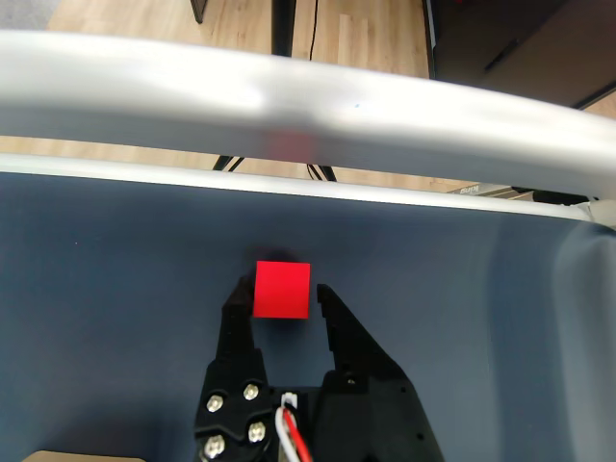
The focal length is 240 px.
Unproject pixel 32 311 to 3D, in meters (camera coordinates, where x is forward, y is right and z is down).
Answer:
(0.145, -0.168, 0.050)

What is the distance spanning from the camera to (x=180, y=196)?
166 millimetres

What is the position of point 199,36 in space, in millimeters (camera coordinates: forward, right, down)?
(1108, -479, -921)

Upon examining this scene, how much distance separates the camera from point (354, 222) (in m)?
0.177

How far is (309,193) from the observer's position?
0.178 metres

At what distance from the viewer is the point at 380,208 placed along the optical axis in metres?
0.182

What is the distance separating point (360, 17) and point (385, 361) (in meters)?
1.722

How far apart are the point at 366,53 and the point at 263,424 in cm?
154.4

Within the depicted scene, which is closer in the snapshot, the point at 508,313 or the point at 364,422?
the point at 364,422

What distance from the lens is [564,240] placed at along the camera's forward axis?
0.202 meters

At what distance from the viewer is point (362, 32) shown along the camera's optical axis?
125.1 cm

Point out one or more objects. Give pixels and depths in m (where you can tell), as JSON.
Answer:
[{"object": "red cube", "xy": [281, 290]}, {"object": "dark blue mat", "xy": [116, 290], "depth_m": 0.152}, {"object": "silver table rail", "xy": [308, 107]}]

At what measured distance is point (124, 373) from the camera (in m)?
0.145

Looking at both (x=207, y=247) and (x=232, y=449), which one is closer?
(x=232, y=449)

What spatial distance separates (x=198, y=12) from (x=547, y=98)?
59.08 inches

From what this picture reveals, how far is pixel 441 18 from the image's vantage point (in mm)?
1172

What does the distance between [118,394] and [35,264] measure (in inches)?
3.88

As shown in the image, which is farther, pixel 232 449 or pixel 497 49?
pixel 497 49
